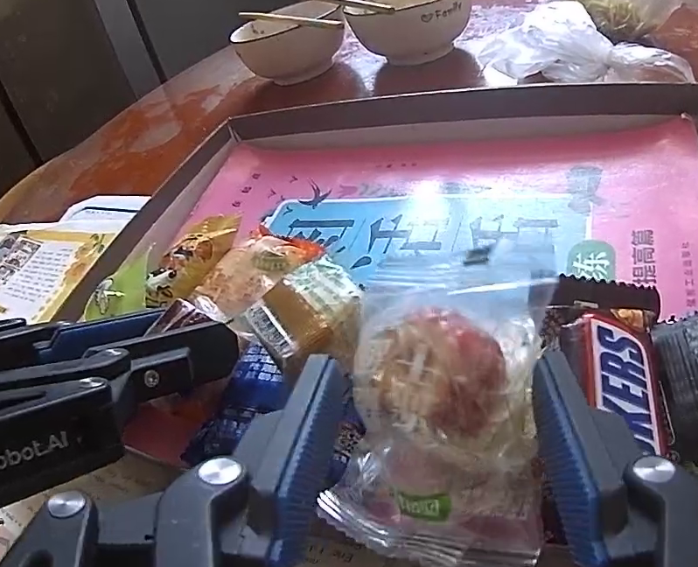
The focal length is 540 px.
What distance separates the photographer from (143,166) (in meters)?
0.452

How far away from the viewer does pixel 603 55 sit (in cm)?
26.5

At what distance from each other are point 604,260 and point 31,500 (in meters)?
0.283

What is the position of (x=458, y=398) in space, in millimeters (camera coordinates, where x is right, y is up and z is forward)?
(23, -25, 112)

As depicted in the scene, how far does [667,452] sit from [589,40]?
25.4 cm

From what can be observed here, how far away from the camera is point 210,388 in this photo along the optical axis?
18.6 centimetres

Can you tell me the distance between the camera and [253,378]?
183 mm

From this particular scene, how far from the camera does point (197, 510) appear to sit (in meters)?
0.074

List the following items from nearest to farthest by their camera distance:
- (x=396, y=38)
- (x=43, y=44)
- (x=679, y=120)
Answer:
(x=679, y=120) → (x=396, y=38) → (x=43, y=44)

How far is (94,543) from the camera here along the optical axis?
71 mm

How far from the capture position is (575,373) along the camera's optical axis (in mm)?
124

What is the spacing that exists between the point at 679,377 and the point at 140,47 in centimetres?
98.9

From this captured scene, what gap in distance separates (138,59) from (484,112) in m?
0.809

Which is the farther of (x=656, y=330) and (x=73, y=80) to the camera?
(x=73, y=80)

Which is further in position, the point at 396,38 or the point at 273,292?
the point at 396,38

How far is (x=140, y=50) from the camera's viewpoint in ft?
2.847

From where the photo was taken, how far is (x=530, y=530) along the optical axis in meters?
0.103

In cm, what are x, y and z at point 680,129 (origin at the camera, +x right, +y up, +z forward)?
(16.2, 7.5, 22.0)

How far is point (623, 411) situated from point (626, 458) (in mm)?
42

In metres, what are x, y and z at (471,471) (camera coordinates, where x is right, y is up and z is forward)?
(0.025, -0.041, 0.110)

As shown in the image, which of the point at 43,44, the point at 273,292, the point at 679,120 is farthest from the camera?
the point at 43,44

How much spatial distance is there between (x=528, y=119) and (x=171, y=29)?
2.917 ft
